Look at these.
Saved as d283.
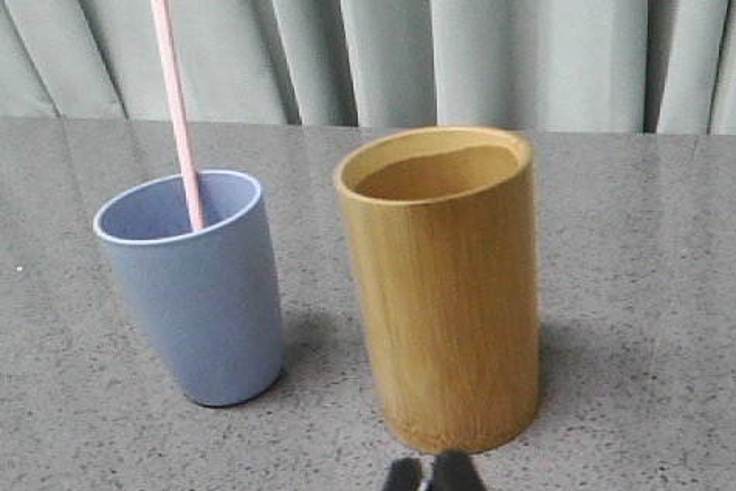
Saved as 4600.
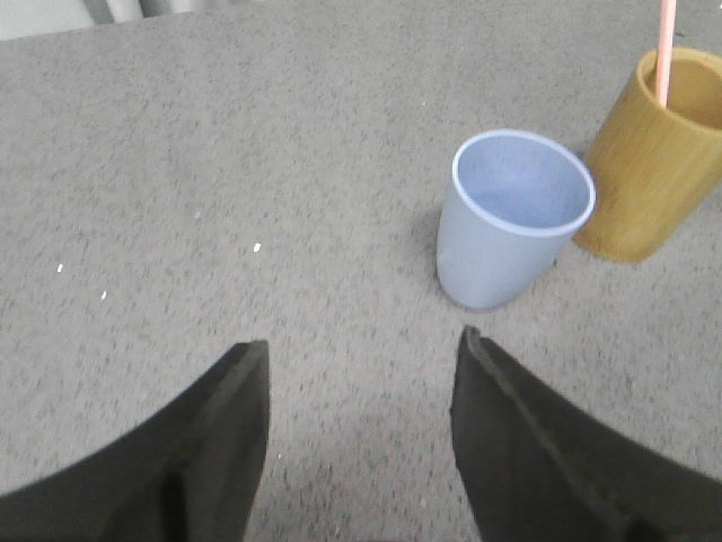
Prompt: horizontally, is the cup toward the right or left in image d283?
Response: Left

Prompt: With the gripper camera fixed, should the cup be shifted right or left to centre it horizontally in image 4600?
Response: Left

